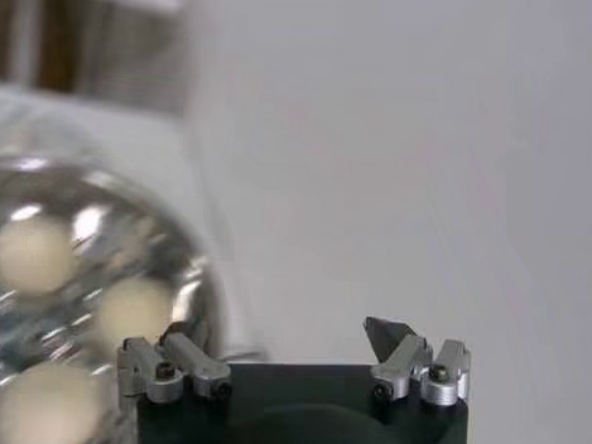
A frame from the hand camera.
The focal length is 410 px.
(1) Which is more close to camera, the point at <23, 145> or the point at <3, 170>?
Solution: the point at <3, 170>
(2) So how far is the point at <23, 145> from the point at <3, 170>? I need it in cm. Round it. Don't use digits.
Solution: thirty-four centimetres
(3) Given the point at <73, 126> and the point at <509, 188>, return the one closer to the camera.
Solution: the point at <509, 188>
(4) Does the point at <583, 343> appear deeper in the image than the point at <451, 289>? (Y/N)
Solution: N
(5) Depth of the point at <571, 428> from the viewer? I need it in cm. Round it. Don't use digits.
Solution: thirty-two centimetres
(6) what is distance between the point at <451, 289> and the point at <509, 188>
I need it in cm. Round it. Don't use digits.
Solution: eleven centimetres
